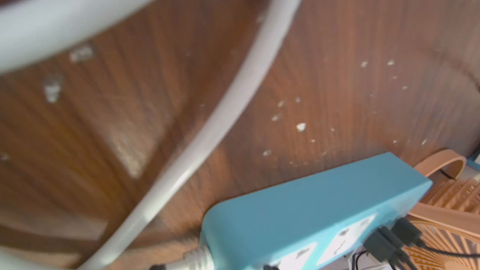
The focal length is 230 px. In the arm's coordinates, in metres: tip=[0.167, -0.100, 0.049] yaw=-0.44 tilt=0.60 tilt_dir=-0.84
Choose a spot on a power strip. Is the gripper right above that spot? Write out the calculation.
Power strip: at (300, 222)
Where the gripper would land: (190, 223)
Offset right in the picture ≈ 0.046 m
Offset up in the picture ≈ -0.005 m
Picture right, in the arm's axes = (cos(yaw), sin(yaw)) = (cos(-0.44), sin(-0.44)) = (0.905, -0.426)
Picture up, in the arm's axes = (-sin(yaw), cos(yaw)) = (0.426, 0.905)
Move = offset right × picture right + offset up × picture up = 0.046 × (0.905, -0.426) + (-0.005) × (0.426, 0.905) = (0.040, -0.024) m
Goal = tip + move = (0.167, -0.100) + (0.040, -0.024) = (0.207, -0.124) m
Length of the move = √(0.040² + (-0.024)²) = 0.047 m
Lined up (within 0.02 m)? 0.047 ≥ 0.02, so no
